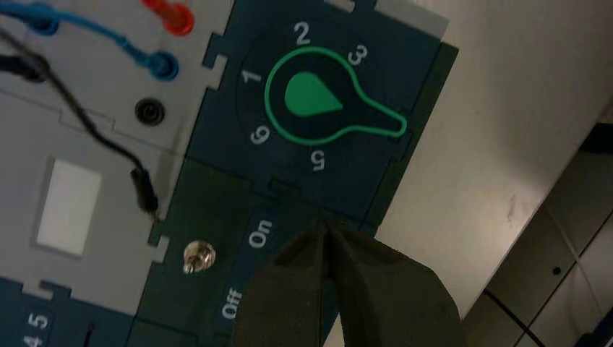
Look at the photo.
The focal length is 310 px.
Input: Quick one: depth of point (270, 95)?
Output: 13.6 centimeters
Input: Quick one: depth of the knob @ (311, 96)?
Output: 13.5 centimeters
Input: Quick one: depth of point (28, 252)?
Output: 16.8 centimeters
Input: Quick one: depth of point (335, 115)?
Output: 14.0 centimeters
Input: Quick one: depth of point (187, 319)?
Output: 18.1 centimeters
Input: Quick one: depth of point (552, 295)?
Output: 37.1 centimeters
